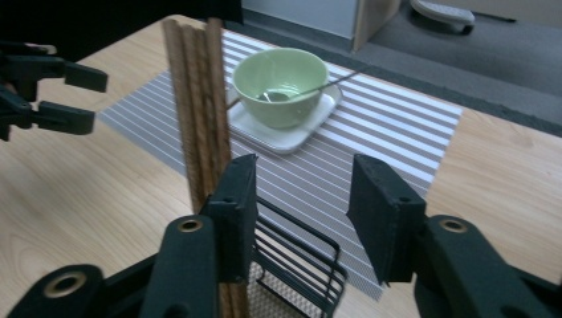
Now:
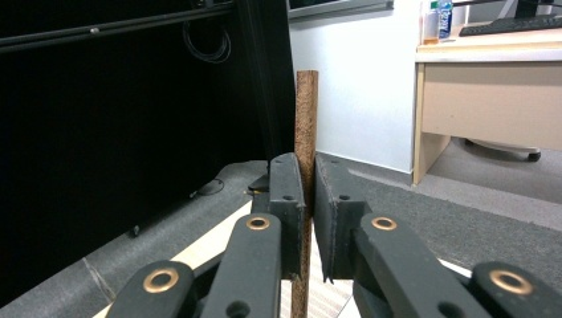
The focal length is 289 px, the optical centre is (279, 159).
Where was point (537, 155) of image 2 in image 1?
[470, 28]
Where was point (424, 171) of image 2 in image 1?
[365, 39]
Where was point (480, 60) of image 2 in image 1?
out of view
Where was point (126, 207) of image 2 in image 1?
hidden
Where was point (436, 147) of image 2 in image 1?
[382, 16]
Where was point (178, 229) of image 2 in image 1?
hidden
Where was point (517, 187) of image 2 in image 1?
[444, 57]
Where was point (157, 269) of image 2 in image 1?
on the gripper
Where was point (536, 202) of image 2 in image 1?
[454, 70]
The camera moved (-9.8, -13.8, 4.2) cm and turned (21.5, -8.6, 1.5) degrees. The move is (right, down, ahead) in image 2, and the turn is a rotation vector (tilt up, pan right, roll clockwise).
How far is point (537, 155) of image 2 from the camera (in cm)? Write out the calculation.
Same point in image 1: (470, 28)
Lens distortion: small
Without the rotation = (470, 28) rotated by (-21.5, 8.6, -1.5) degrees = (513, 132)
Shift in x = 513 - 537 = -24 px
Pixels from centre = 513 - 279 = 234 px
Depth = (focal length · move right - pixels from centre · move ahead) / shift = (289 · (-9.8) - 234 · 4.2) / (-24) = (-2832.2 - 982.8) / (-24) = -3815 / (-24) = 159.0 cm
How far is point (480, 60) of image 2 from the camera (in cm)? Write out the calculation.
Same point in image 1: out of view, so can't triangulate
Estimated depth ≈ 111.7 cm
